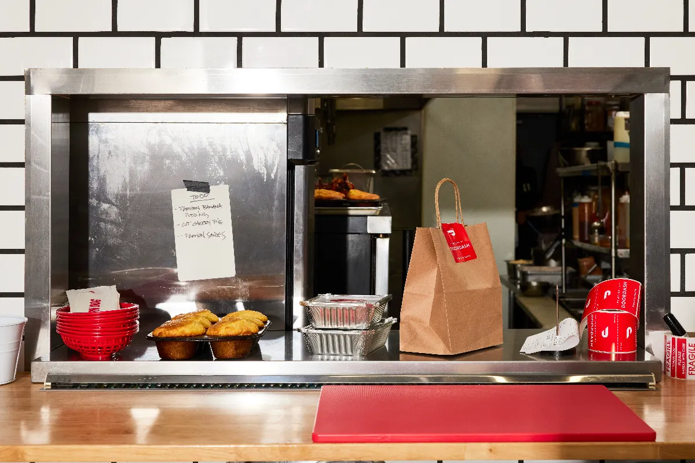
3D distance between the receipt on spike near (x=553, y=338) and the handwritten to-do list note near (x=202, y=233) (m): 0.80
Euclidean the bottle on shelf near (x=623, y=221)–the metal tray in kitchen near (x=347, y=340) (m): 2.02
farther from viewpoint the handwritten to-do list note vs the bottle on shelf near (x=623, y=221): bottle on shelf
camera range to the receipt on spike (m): 2.08
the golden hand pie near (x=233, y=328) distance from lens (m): 1.99
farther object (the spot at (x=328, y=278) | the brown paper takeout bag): spot at (x=328, y=278)
